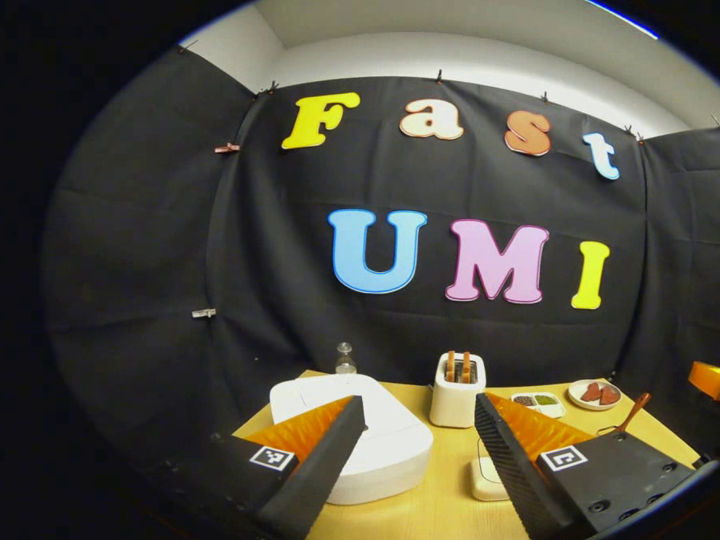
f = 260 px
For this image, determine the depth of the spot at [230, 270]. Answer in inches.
36.4in
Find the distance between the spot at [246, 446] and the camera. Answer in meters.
0.066m
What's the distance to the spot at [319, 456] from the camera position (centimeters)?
7.1cm
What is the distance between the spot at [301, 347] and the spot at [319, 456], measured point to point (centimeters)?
88.9cm
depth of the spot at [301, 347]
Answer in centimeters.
90.1cm
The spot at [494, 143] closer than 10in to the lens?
no
